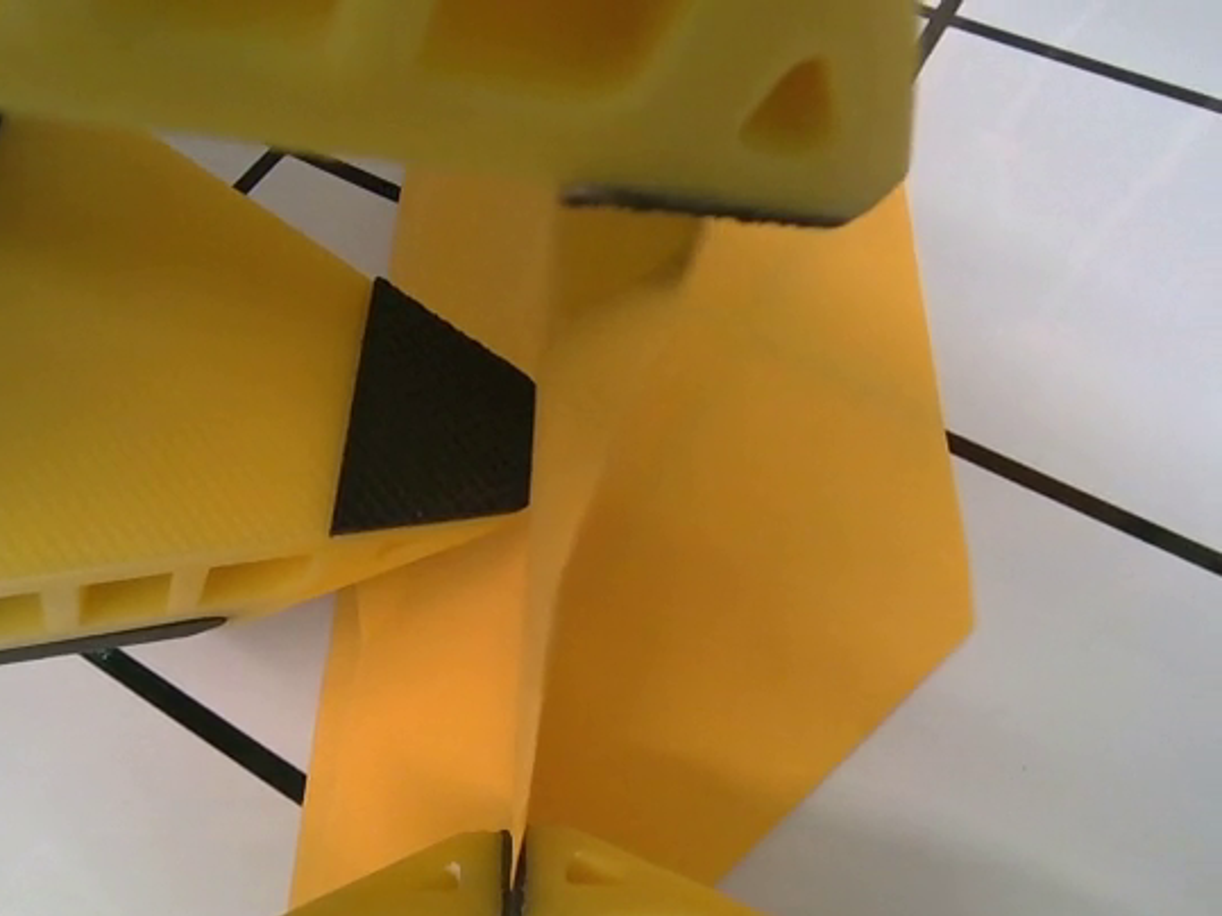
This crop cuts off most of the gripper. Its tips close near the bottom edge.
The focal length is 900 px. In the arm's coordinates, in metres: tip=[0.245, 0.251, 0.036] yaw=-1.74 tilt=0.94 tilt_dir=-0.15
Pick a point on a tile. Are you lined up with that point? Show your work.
Tile: at (1064, 187)
Spot straight below the gripper: (522, 912)
Gap right in the picture: about 0.107 m
Gap up in the picture: about 0.125 m
Picture right, in the arm's axes = (cos(yaw), sin(yaw)) = (cos(-1.74), sin(-1.74)) = (-0.168, -0.986)
Picture up, in the arm's axes = (-sin(yaw), cos(yaw)) = (0.986, -0.168)
Move = gap right * picture right + gap up * picture up = 0.107 * (-0.168, -0.986) + 0.125 * (0.986, -0.168) = (0.105, -0.127) m
New position = tip + move = (0.245, 0.251) + (0.105, -0.127) = (0.350, 0.124) m
Distance to move = sqrt(0.105^2 + (-0.127)^2) = 0.165 m
Lined up (within 0.02 m)? 0.165 >= 0.02, so no
